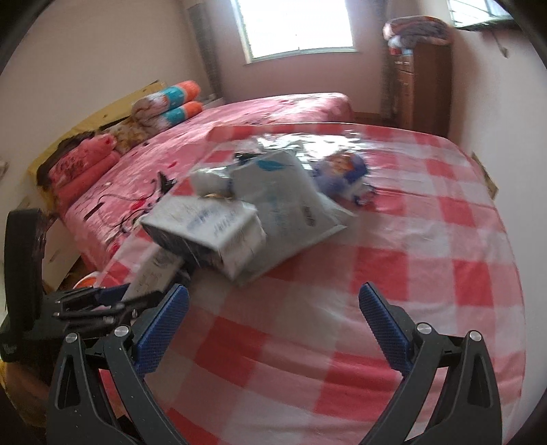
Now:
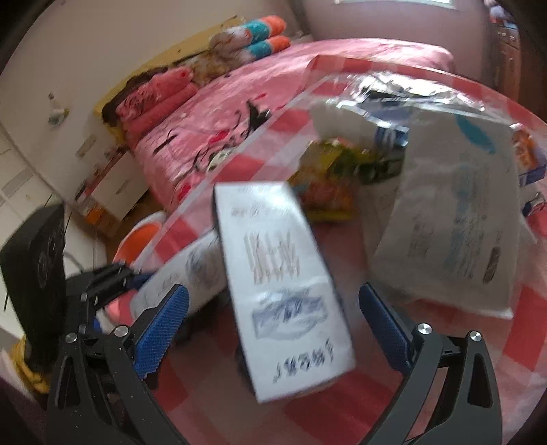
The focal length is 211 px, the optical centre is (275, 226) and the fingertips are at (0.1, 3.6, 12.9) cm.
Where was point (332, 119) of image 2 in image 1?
[203, 181]
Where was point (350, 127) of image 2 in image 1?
[214, 184]
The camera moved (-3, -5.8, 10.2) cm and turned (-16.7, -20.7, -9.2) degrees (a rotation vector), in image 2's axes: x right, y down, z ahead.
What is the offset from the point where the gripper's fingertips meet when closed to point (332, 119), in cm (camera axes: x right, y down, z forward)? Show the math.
Match in image 1: (203, 181)
Lens distortion: too large to triangulate
Estimated depth ≈ 15.3 cm
Right of the camera ≈ 4.7 cm
Down from the camera ≈ -8.8 cm
Offset = (right, down, depth) - fingertips = (4.7, -8.8, 15.3) - (0.1, 3.6, 12.9) = (4.6, -12.4, 2.4) cm
Is that point where the fingertips would close? no
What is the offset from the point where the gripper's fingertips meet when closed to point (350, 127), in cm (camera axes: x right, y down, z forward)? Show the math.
Match in image 1: (214, 184)
Lens distortion: too large to triangulate
Estimated depth ≈ 14.6 cm
Right of the camera ≈ 5.9 cm
Down from the camera ≈ -7.8 cm
Offset = (right, down, depth) - fingertips = (5.9, -7.8, 14.6) - (0.1, 3.6, 12.9) = (5.8, -11.4, 1.7) cm
Is that point where the fingertips would close? no
